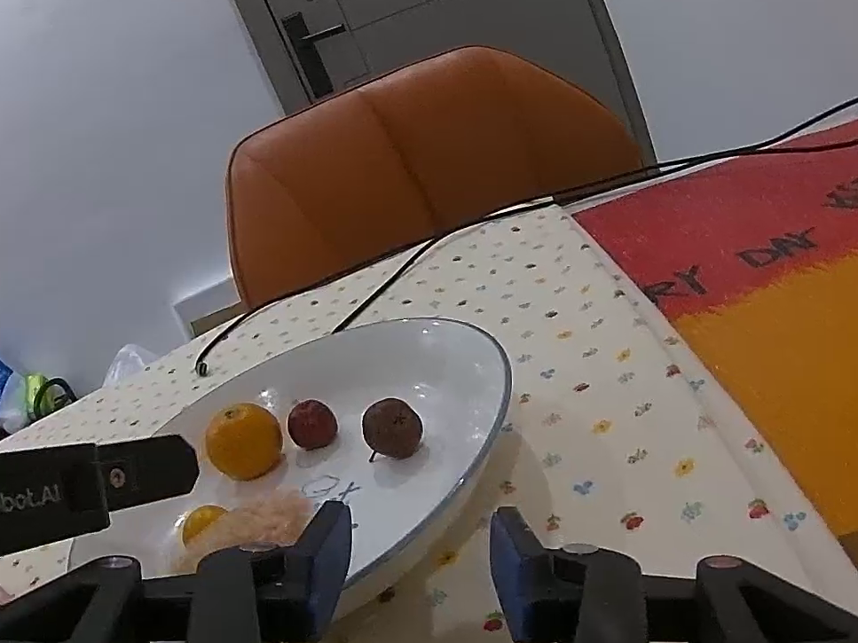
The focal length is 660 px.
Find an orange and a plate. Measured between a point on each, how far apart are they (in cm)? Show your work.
Orange: at (243, 437), depth ≈ 31.3 cm
Plate: at (444, 369), depth ≈ 29.9 cm
Gap across the image ≈ 10.2 cm
Depth gap = 31.3 - 29.9 = 1.4 cm
Distance = √(gap across the image² + depth gap²) = √(10.2² + 1.4²) = 10.3 cm
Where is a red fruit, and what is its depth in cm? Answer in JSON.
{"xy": [311, 425], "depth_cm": 31.8}
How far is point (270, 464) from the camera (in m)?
0.32
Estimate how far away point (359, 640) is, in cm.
21.0
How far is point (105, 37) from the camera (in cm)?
150.7
